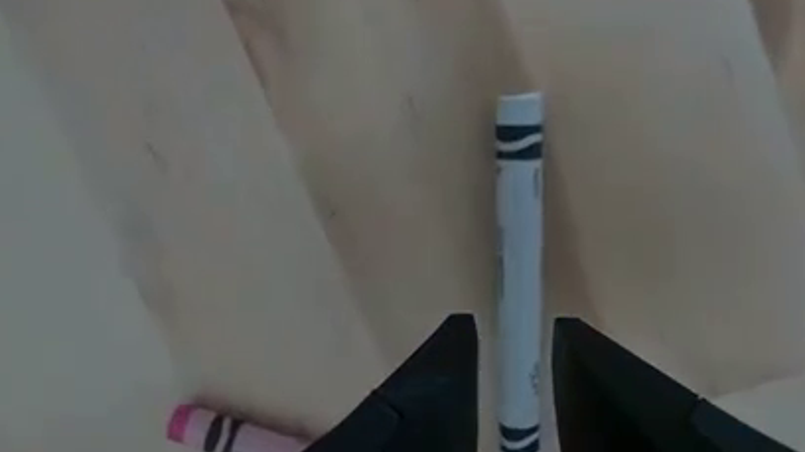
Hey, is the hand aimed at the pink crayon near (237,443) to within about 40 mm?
no

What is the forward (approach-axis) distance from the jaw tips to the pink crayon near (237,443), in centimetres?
2.0 cm

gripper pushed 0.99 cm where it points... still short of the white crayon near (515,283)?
yes

